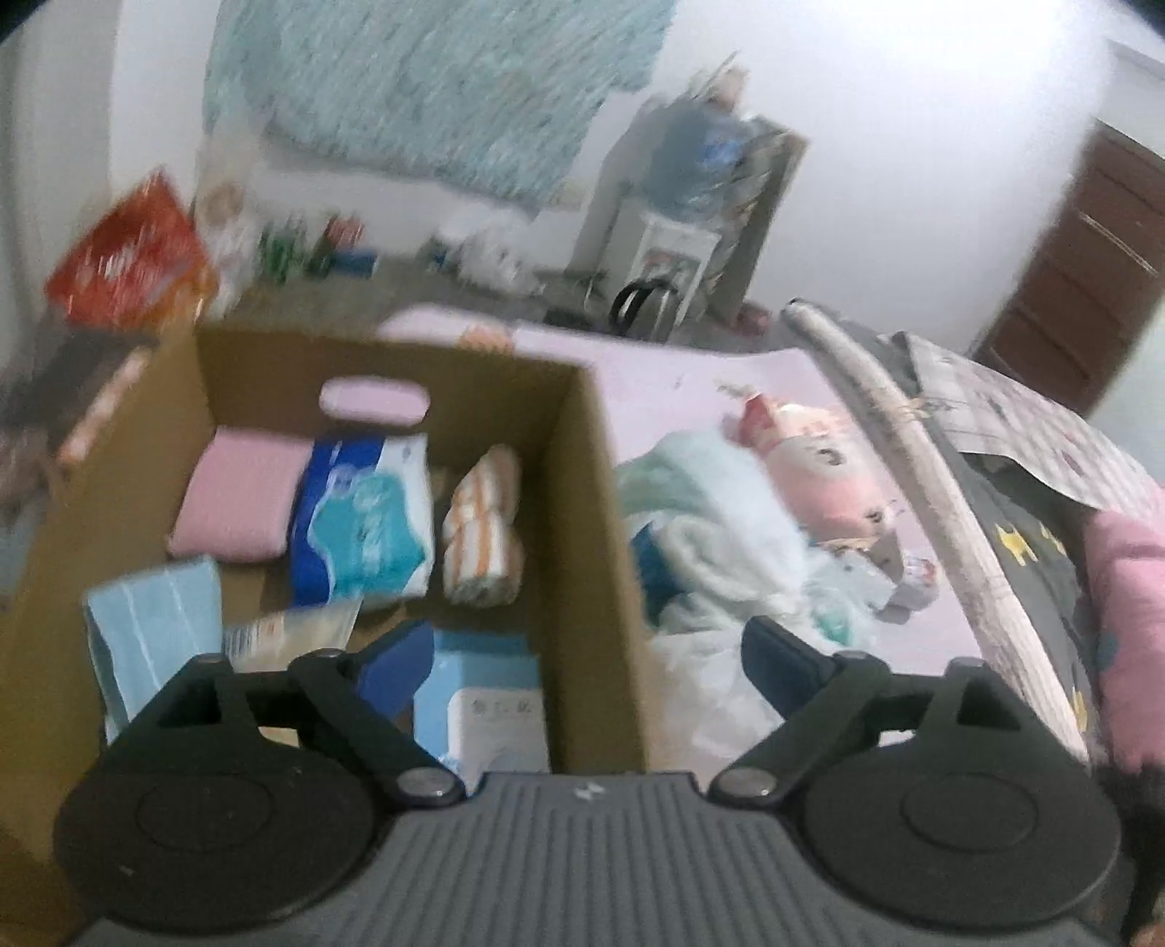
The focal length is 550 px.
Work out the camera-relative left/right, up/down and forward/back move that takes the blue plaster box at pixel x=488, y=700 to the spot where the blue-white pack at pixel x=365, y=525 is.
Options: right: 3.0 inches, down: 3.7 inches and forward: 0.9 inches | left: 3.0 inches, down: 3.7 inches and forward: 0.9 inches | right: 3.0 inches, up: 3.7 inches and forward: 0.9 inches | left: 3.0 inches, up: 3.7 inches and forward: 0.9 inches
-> left: 3.0 inches, up: 3.7 inches and forward: 0.9 inches
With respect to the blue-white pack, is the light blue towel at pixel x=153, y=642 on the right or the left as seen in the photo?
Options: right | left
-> left
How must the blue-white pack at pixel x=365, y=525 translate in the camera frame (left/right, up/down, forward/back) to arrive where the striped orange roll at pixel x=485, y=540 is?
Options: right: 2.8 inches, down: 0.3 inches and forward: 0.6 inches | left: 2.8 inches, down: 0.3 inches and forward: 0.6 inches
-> right: 2.8 inches, down: 0.3 inches and forward: 0.6 inches
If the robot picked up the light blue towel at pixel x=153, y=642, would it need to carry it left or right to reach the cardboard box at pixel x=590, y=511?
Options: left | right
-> right
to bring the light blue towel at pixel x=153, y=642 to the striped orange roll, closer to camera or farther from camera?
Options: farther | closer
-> farther
